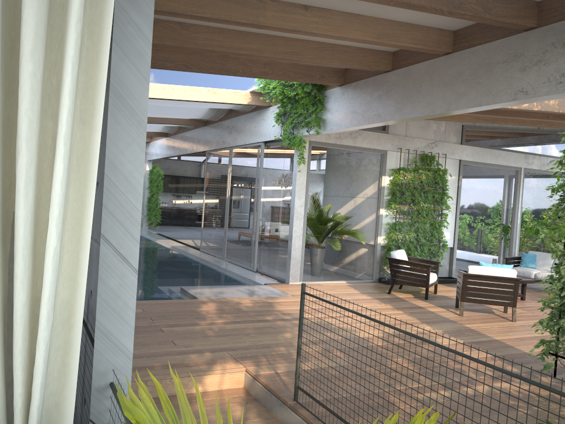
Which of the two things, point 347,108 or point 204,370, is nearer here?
point 204,370

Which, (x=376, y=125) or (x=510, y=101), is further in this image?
(x=376, y=125)

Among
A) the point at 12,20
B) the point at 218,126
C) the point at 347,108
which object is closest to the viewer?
the point at 12,20

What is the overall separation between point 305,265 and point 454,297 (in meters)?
2.73

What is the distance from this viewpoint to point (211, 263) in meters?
11.9

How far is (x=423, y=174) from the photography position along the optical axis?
1057cm

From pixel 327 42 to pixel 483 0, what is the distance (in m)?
2.27

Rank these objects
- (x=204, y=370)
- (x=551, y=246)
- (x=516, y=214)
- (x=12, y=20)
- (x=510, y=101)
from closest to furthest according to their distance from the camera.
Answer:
(x=12, y=20), (x=204, y=370), (x=551, y=246), (x=510, y=101), (x=516, y=214)

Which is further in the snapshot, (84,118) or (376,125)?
(376,125)

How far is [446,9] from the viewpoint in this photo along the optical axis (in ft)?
15.1

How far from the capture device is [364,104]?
7.63 meters

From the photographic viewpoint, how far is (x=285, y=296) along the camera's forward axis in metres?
8.23

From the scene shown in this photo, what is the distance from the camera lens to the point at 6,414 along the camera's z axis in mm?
1683

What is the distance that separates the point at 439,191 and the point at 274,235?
3.69m

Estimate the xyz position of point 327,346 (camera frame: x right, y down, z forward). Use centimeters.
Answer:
(49, 144, 558)

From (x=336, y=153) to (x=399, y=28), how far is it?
13.7 feet

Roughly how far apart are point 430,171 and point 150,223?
12.6m

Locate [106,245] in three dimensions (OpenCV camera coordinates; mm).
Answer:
(-622, 120, 1830)

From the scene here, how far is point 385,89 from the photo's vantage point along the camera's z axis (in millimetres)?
7209

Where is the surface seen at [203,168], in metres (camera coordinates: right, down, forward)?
(-3.72, -2.02, 24.19)

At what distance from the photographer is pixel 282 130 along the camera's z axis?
32.1ft

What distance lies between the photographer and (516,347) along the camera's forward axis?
6079 mm

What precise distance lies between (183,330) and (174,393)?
1447 mm
